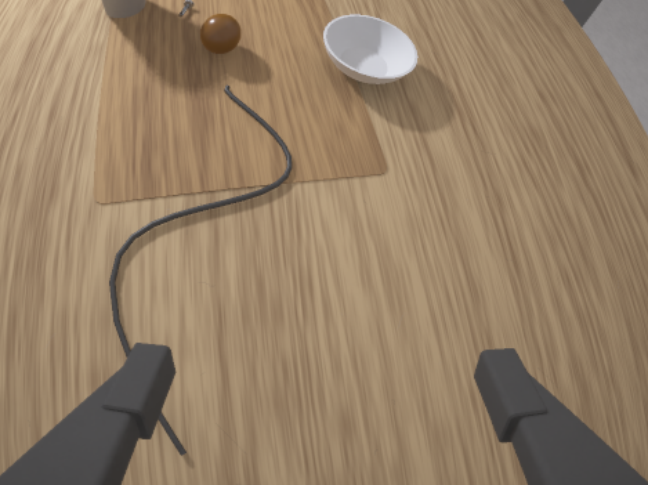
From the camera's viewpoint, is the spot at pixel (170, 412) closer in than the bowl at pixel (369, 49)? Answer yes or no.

Yes.

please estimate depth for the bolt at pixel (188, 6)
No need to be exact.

43 cm.

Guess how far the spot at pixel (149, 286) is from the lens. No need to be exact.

31 cm.

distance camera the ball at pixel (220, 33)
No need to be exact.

38 cm.

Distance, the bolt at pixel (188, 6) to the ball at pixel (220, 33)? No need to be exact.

10 cm.

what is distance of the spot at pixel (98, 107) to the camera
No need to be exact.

36 cm.

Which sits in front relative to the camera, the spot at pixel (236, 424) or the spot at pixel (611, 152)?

The spot at pixel (236, 424).

